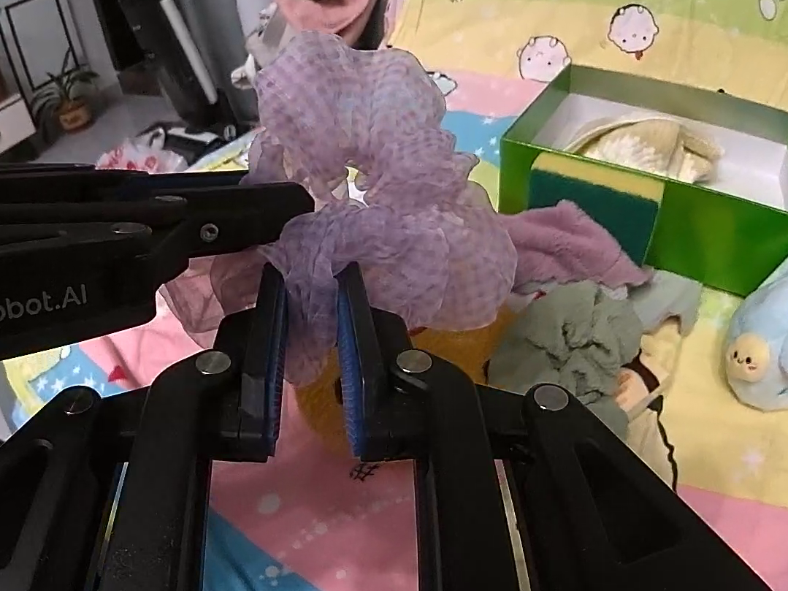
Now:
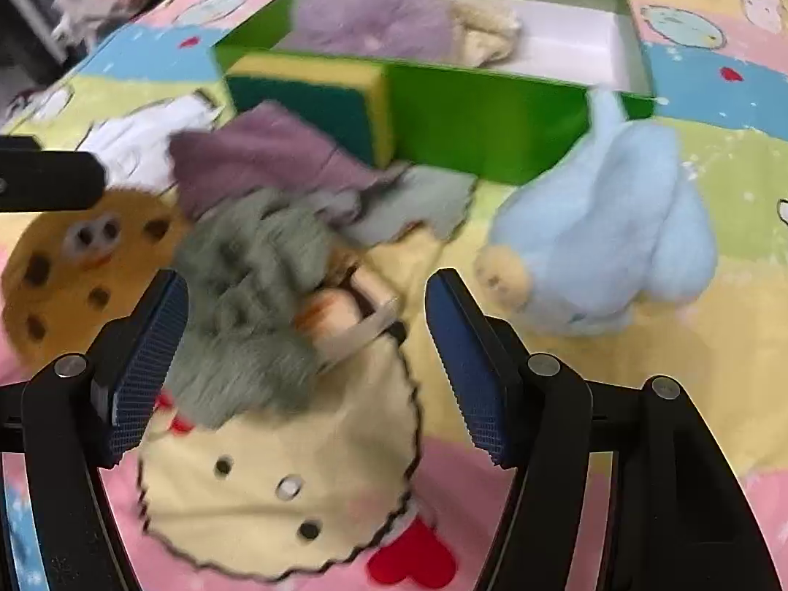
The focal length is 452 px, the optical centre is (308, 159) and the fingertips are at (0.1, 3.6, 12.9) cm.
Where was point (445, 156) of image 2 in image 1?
[678, 263]
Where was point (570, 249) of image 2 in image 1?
out of view
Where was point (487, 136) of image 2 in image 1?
[709, 248]
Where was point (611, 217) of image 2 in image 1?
out of view
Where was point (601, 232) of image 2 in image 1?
out of view
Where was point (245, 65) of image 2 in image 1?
[547, 165]
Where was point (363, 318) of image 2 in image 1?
[650, 391]
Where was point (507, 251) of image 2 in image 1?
[757, 338]
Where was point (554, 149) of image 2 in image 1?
[761, 262]
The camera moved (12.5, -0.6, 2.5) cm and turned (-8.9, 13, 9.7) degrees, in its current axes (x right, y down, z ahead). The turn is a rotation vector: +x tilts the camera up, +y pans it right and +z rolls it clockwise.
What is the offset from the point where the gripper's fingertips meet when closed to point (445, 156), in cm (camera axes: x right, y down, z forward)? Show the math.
Match in image 1: (678, 263)
Lens distortion: too large to triangulate
Depth ≈ 25.5 cm
Right of the camera ≈ 8.0 cm
Down from the camera ≈ -0.2 cm
Offset = (right, down, depth) − fingertips = (8.0, -0.2, 25.5) − (0.1, 3.6, 12.9) = (7.9, -3.8, 12.6) cm
If I closed now, would that point be between the fingertips? no
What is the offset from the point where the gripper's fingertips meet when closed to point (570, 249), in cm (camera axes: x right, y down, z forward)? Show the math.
Match in image 1: out of view, so can't triangulate
Depth ≈ 13.9 cm
Right of the camera ≈ 9.3 cm
Down from the camera ≈ 3.2 cm
Offset = (right, down, depth) − fingertips = (9.3, 3.2, 13.9) − (0.1, 3.6, 12.9) = (9.2, -0.4, 1.0) cm
If I closed now, would that point be between the fingertips? no
